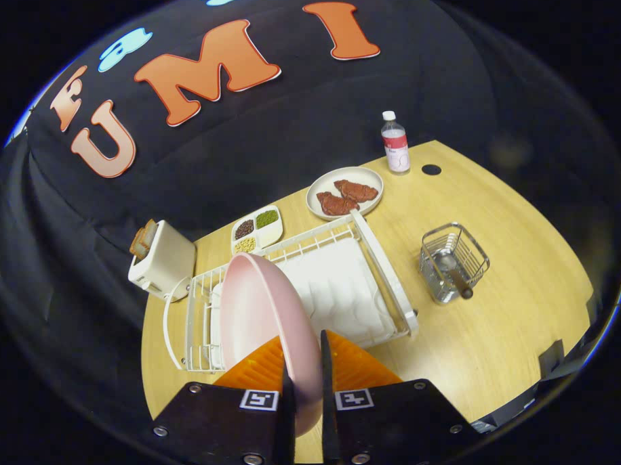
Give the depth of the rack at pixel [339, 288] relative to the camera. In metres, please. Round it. The rack at pixel [339, 288] sits 0.37 metres from the camera.
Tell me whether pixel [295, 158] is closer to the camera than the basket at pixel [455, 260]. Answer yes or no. no
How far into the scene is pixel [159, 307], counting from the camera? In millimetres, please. From where the picture was taken, pixel [159, 307] is about 504 millimetres away.
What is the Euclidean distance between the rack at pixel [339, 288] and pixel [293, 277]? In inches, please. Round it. A string stretched from the rack at pixel [339, 288] to pixel [293, 277] would measure 4 inches.
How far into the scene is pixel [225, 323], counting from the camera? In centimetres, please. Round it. Relative to the camera, pixel [225, 323] sits at a depth of 24 centimetres.
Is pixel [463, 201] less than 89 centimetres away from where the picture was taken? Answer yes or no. yes
